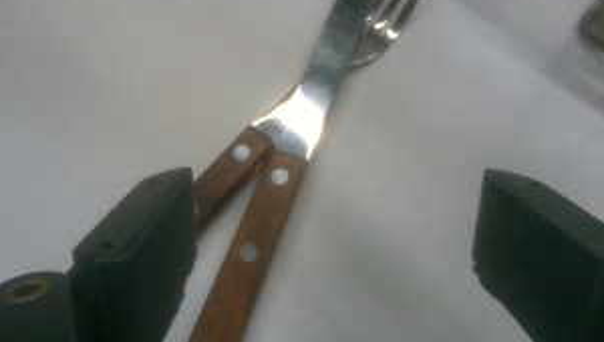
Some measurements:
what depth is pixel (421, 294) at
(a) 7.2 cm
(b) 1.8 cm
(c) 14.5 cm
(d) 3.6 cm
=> c
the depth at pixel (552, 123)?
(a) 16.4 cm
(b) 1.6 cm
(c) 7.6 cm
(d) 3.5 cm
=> a
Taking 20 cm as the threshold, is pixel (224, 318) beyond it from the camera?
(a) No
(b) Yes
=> a
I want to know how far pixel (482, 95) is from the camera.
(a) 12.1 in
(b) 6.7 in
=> b
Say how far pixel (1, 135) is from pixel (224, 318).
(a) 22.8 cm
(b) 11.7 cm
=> b
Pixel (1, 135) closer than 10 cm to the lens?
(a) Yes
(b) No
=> b
